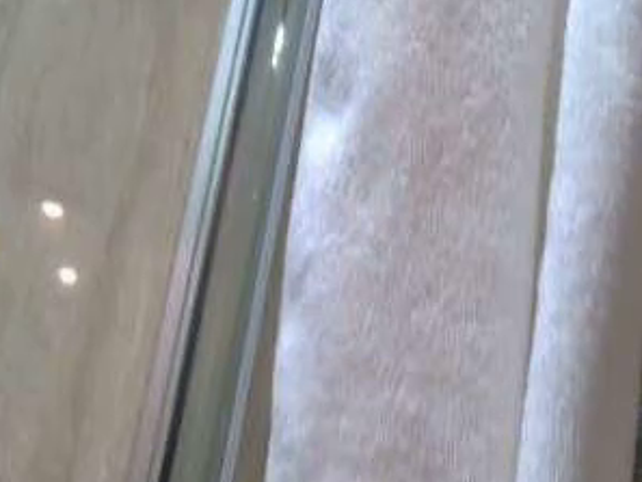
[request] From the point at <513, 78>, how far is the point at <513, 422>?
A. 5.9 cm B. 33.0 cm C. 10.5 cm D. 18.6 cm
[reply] C
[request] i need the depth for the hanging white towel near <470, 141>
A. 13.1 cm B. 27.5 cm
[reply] B
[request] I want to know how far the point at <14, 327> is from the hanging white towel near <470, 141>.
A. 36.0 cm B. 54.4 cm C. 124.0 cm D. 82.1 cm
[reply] D
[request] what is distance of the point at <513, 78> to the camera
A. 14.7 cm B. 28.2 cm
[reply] B
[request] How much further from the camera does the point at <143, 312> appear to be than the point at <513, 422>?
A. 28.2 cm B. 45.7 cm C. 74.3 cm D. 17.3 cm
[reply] C
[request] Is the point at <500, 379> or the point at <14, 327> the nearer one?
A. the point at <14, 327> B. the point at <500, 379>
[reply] B
